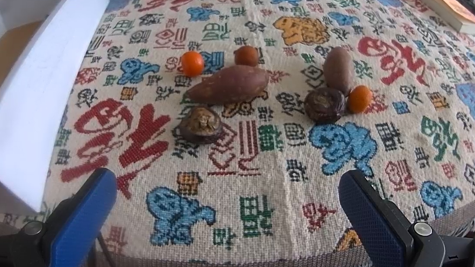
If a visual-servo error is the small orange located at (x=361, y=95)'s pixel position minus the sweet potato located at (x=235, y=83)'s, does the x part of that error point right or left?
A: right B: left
A
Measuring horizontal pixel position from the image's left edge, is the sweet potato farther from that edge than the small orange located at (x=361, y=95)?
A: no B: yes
A
